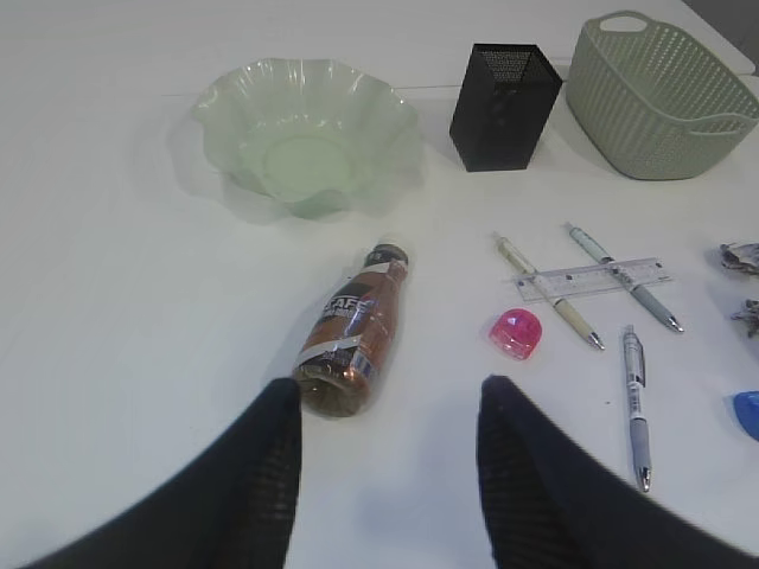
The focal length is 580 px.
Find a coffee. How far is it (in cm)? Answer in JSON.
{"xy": [351, 333], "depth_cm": 40.4}
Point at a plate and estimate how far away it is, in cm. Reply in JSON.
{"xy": [238, 102], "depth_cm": 58.5}
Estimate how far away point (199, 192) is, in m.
0.55
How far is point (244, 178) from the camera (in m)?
0.53
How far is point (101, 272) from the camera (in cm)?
47.5
